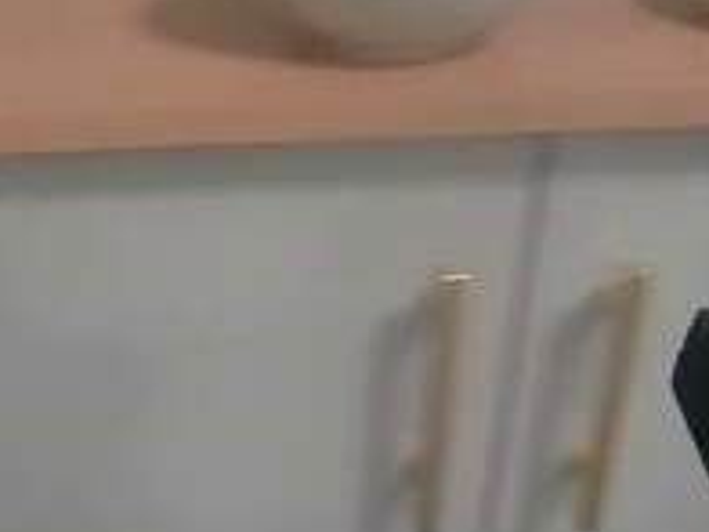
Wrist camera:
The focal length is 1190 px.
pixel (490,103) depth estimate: 50.1 cm
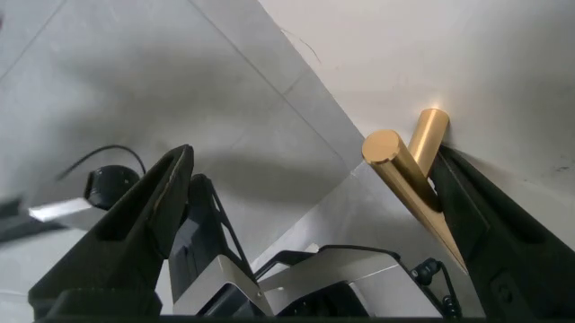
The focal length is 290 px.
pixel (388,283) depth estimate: 65.6 cm
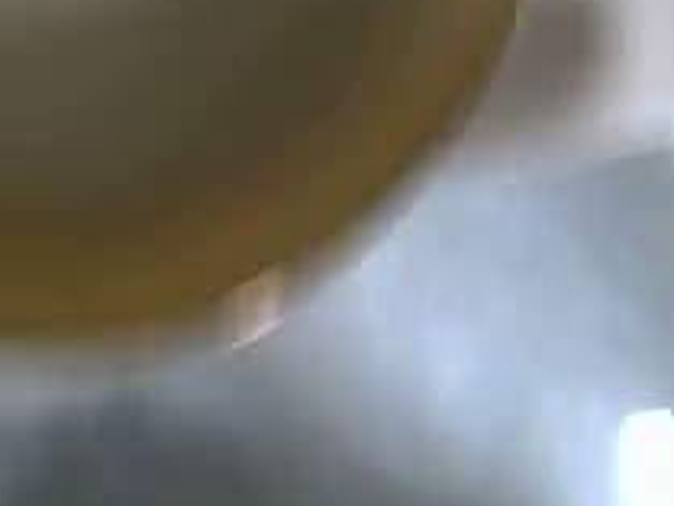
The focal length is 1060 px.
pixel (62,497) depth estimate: 61.2 cm
